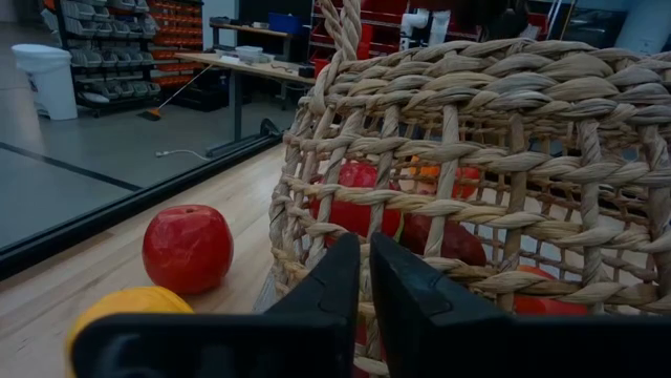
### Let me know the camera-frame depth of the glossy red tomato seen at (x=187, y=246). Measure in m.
0.296

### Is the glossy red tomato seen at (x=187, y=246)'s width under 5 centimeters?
nope

